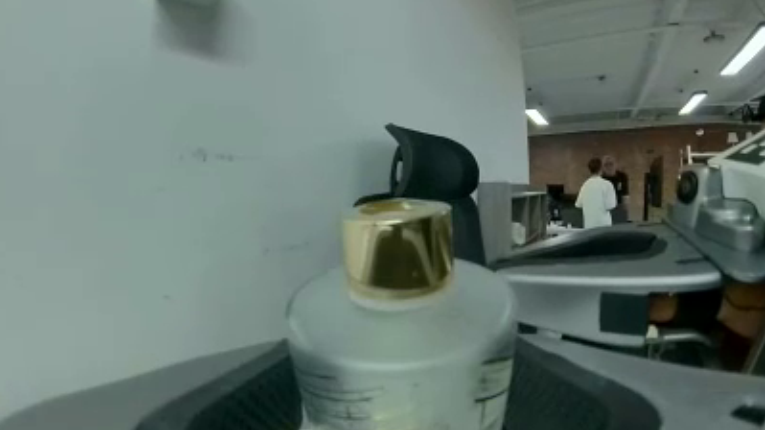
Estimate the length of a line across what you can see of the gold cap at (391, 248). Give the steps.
Real size ≈ 2.6 cm
Edges: (344, 251), (452, 246)
Size in pixels = √((452 - 344)² + (251 - 246)²) = 108 px
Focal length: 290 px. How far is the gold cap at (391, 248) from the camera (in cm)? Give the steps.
Depth = focal length · real size / size in pixels = 290 · 2.6 / 108 = 7.0 cm
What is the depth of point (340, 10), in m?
0.481
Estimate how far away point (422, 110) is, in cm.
69.7
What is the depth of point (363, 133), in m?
0.543
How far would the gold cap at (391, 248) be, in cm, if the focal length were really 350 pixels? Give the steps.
Depth = focal length · real size / size in pixels = 350 · 2.6 / 108 = 8.4 cm
